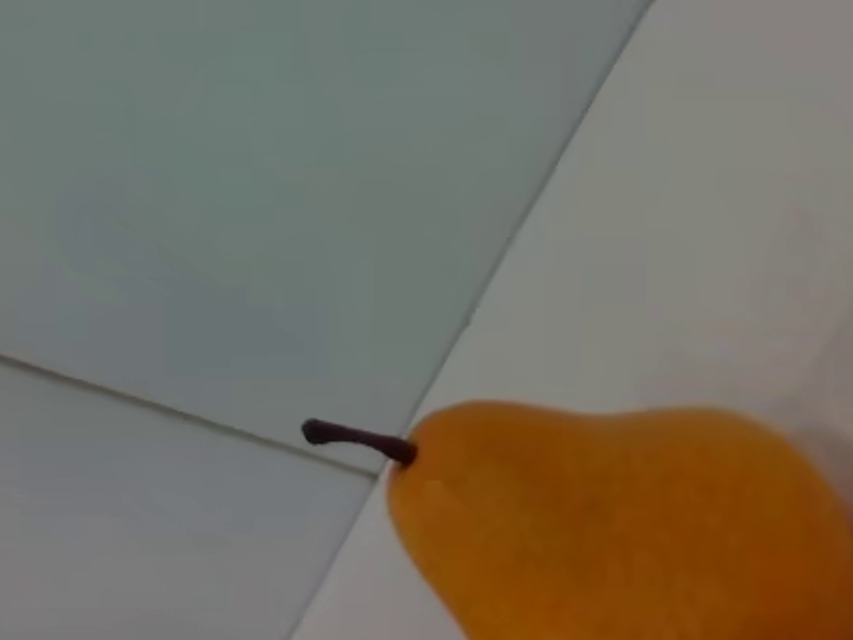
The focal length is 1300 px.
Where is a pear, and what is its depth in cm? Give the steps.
Pixel: (632, 524)
Edge pixels: (395, 526), (849, 526)
Size in the image = 849 − 395 = 454 px
Physical size ≈ 7.7 cm
Depth = focal length × physical size / size in the image = 1300 × 7.7 / 454 = 22.0 cm
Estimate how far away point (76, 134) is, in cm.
43.1
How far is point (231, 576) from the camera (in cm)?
51.5
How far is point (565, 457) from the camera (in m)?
0.22
